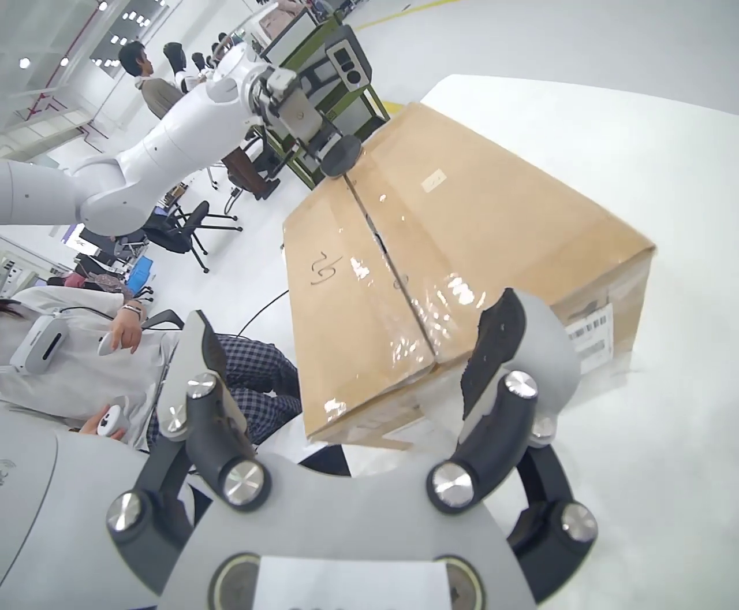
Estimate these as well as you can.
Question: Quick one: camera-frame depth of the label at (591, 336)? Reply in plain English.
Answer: That's 178 millimetres.

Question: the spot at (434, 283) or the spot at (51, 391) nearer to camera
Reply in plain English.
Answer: The spot at (434, 283) is the nearer one.

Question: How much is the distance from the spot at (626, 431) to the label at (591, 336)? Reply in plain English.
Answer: 103 millimetres

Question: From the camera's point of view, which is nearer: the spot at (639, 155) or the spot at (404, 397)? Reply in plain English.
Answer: The spot at (404, 397) is in front.

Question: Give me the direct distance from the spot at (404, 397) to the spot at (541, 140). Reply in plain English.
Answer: They're about 423 millimetres apart.

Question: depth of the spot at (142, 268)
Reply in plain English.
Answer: Roughly 4005 millimetres from the viewpoint.

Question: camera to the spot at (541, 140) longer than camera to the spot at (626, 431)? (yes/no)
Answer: yes

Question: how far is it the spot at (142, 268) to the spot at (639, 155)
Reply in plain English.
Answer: It comes to 5095 millimetres.

